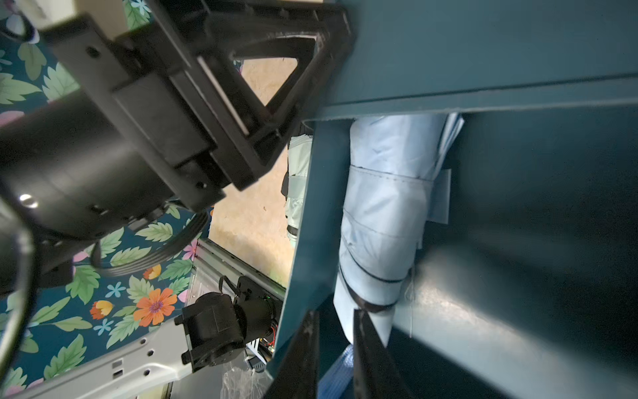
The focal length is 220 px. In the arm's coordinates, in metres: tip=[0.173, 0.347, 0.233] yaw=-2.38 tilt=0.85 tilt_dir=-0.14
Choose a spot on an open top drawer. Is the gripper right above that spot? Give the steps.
Open top drawer: at (311, 207)
Going straight down, the gripper lands at: (363, 304)
Offset right in the picture ≈ -0.029 m
Offset up in the picture ≈ 0.050 m
Picture right, in the arm's axes = (cos(yaw), sin(yaw)) = (cos(-2.38), sin(-2.38)) = (-0.724, -0.690)
Picture up, in the arm's axes = (-sin(yaw), cos(yaw)) = (0.690, -0.724)
Move = offset right · picture right + offset up · picture up = -0.029 · (-0.724, -0.690) + 0.050 · (0.690, -0.724) = (0.055, -0.016) m
New position = tip + move = (0.173, 0.347) + (0.055, -0.016) = (0.228, 0.331) m
Distance to move = √(0.055² + (-0.016)²) = 0.057 m
Lined up (within 0.02 m)? 0.057 ≥ 0.02, so no
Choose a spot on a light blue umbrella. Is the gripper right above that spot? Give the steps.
Light blue umbrella: at (383, 213)
Going straight down, the gripper lands at: (363, 304)
Offset right in the picture ≈ 0.017 m
Offset up in the picture ≈ 0.044 m
Picture right, in the arm's axes = (cos(yaw), sin(yaw)) = (cos(-2.38), sin(-2.38)) = (-0.724, -0.690)
Picture up, in the arm's axes = (-sin(yaw), cos(yaw)) = (0.690, -0.724)
Move = offset right · picture right + offset up · picture up = 0.017 · (-0.724, -0.690) + 0.044 · (0.690, -0.724) = (0.018, -0.044) m
New position = tip + move = (0.173, 0.347) + (0.018, -0.044) = (0.191, 0.303) m
Distance to move = √(0.018² + (-0.044)²) = 0.048 m
Lined up (within 0.02 m)? 0.048 ≥ 0.02, so no
